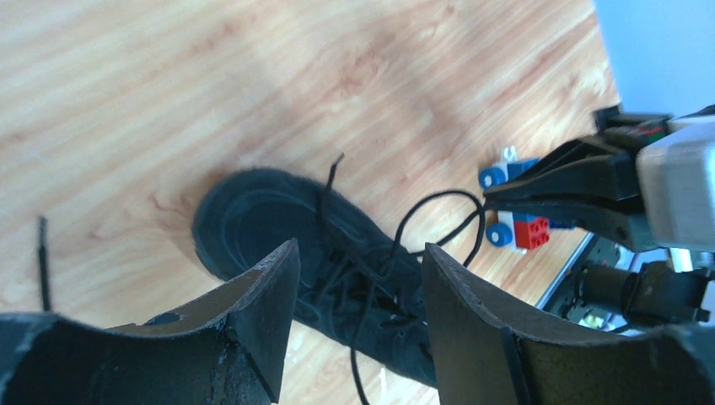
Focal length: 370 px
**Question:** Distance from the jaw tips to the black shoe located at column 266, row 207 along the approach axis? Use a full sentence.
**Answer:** The gripper's remaining advance to be level with the black shoe located at column 266, row 207 is 2.4 inches.

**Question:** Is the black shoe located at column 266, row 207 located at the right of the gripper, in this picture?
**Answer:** no

